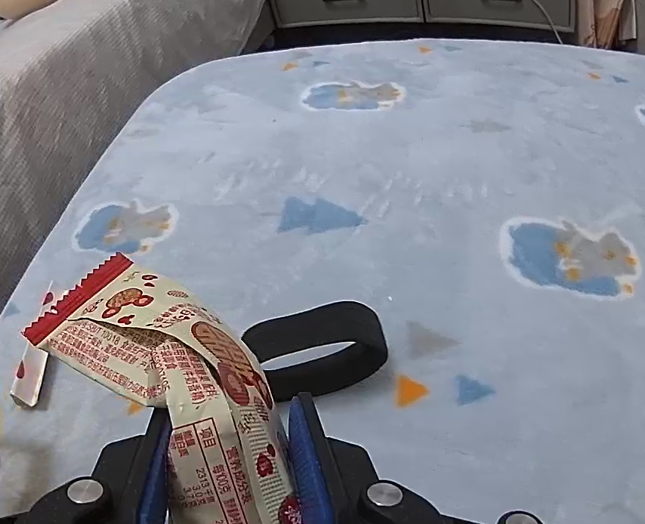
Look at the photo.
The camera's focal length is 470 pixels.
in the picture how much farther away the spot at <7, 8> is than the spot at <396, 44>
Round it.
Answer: 0.43 meters
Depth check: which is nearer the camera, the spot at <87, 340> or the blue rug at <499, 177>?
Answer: the spot at <87, 340>
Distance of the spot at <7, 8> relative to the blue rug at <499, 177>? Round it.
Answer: 1.24 meters
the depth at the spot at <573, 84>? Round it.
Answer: 0.35 meters
